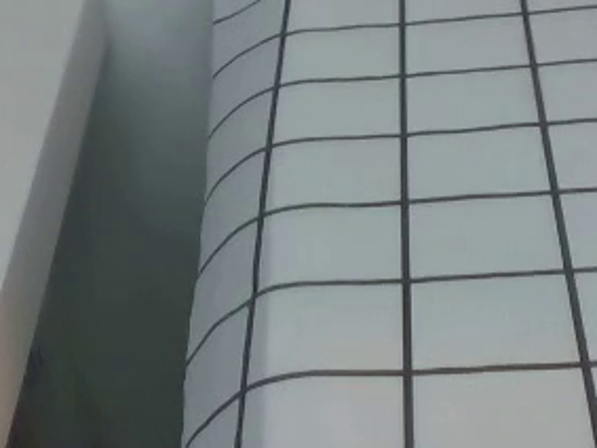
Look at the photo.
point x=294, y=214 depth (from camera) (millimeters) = 468
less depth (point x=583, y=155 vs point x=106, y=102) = point x=583, y=155
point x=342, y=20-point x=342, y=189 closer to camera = point x=342, y=189
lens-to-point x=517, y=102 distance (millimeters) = 508
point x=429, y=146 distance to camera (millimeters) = 492
